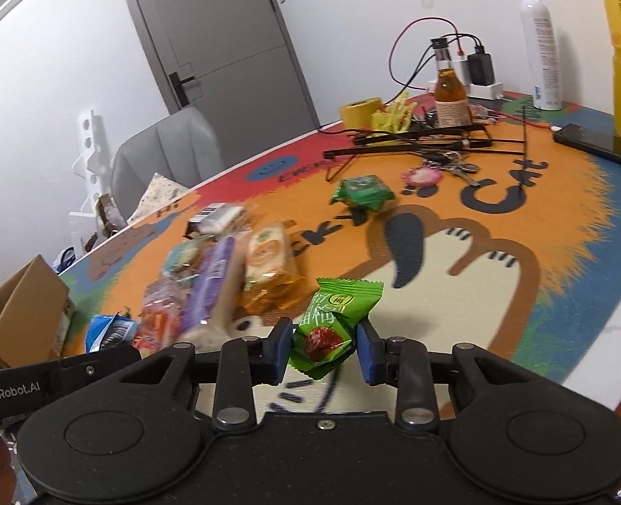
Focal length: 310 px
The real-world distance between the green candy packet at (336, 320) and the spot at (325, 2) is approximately 58.4 inches.
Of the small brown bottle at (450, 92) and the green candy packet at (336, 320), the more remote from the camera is the small brown bottle.
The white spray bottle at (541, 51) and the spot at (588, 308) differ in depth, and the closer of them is the spot at (588, 308).
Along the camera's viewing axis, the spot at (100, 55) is 52.7 inches out.
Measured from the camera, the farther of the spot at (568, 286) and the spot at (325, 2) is the spot at (325, 2).
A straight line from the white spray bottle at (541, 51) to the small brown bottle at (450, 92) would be 8.7 inches long.
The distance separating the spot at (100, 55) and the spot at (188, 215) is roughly 71.4 inches.
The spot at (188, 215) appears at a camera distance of 19.3 inches.
